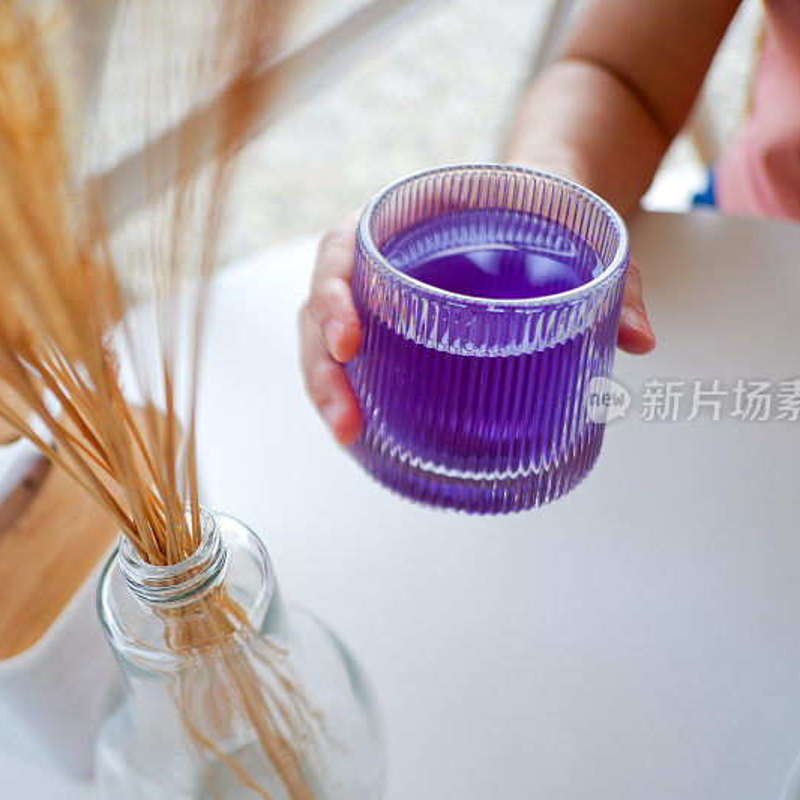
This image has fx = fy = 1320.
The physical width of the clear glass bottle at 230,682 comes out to 105 millimetres.
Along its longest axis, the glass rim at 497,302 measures 92 millimetres.
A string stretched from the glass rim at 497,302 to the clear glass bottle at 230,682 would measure 144 millimetres.
